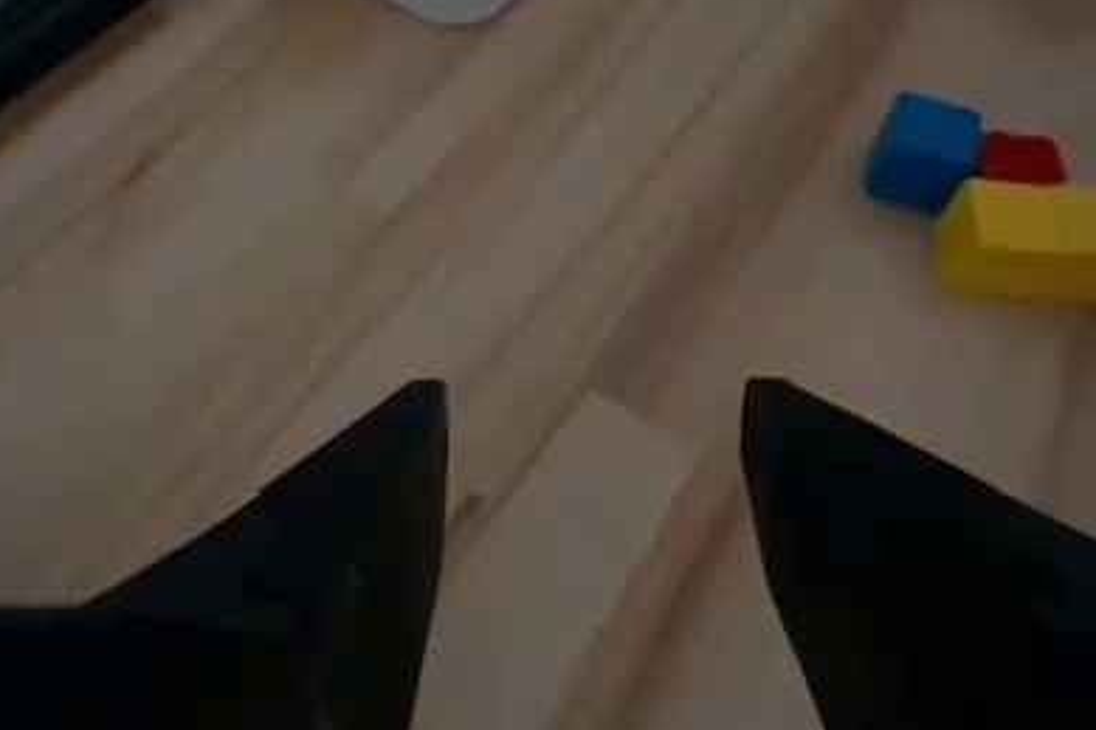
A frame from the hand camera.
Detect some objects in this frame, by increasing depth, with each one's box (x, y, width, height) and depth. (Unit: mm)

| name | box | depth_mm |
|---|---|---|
| yellow toy block | [935, 178, 130, 121] | 307 |
| blue toy block | [865, 90, 118, 127] | 330 |
| red toy block | [978, 132, 90, 54] | 340 |

